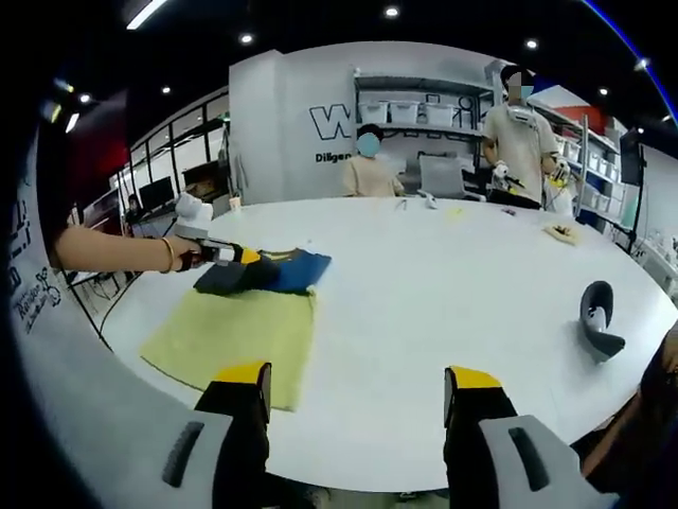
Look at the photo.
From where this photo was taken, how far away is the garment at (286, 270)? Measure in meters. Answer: 0.526
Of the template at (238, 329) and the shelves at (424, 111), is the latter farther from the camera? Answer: yes
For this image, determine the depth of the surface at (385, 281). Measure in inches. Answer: 19.0
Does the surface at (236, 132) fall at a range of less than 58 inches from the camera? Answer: no
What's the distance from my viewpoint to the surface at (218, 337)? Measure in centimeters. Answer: 34.6
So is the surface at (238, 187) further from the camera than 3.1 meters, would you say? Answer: no
